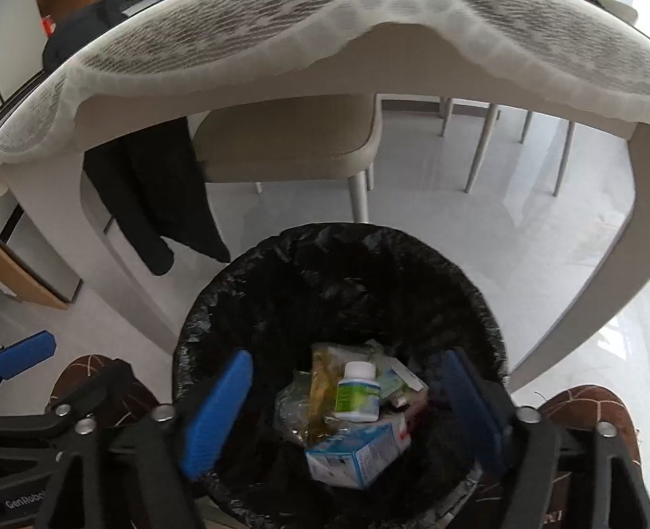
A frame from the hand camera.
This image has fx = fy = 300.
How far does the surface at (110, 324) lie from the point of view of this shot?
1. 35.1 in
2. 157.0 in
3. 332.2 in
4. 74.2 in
1.
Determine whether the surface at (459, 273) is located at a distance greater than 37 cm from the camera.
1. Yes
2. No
2.
